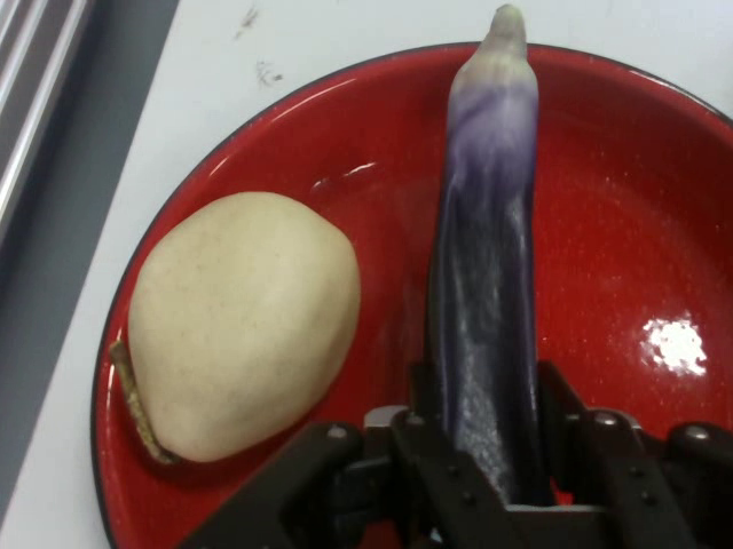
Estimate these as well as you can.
Q1. Looking at the picture, what's the actual width of the pale yellow pear-like fruit @ (241, 325), in centimeters? Roughly is fine.
A1. Close to 8 cm.

Q2. Does the red plate @ (619, 205) or the long purple eggplant @ (487, 286) sit farther from the camera?
A2. It's the red plate.

Q3. If I drew a straight line from the pale yellow pear-like fruit @ (241, 325) to the red plate @ (619, 205), how long would it be, in centimeters? Roughly is fine.
A3. It's about 15 cm.

